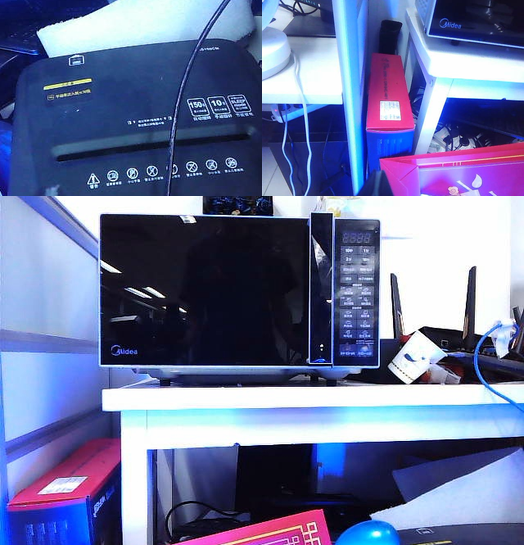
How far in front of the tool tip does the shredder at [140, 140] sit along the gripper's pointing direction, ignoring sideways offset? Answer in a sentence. Depth-wise, along the approach, the shredder at [140, 140] lies in front of the fingers by 23.2 cm.
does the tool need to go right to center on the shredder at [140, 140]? yes
